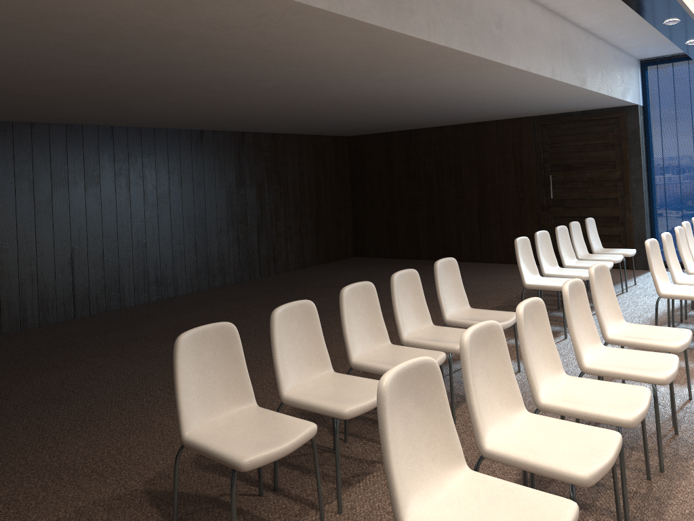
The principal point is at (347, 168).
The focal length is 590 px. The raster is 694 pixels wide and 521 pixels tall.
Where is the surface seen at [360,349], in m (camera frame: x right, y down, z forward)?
(0.08, 1.12, 3.69)

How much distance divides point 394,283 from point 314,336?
88cm

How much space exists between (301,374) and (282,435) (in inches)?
25.4

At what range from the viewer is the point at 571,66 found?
6396 mm

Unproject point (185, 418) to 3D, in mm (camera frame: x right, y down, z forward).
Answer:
(-717, 1106, 2636)

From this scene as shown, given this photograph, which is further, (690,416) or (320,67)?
(320,67)

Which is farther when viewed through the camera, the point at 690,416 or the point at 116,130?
the point at 116,130

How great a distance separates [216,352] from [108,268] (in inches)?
222

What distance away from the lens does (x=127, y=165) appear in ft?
26.9

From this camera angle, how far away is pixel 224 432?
8.77 feet

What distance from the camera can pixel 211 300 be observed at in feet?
27.0

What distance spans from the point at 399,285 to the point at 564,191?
6.21 meters

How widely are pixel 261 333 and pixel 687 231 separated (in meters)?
4.89

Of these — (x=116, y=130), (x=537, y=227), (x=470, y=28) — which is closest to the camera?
(x=470, y=28)

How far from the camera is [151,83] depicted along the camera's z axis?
5.00 metres

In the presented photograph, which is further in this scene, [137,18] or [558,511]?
[137,18]

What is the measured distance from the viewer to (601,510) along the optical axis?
2.70 m

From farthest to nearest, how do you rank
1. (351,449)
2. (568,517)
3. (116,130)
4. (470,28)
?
(116,130), (470,28), (351,449), (568,517)

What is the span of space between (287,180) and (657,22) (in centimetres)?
661

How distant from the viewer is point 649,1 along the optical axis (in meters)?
4.96

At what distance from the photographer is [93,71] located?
14.4 feet

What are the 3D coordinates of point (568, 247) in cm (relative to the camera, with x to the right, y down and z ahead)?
(261, 94, 702)

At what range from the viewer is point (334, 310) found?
7.18 meters
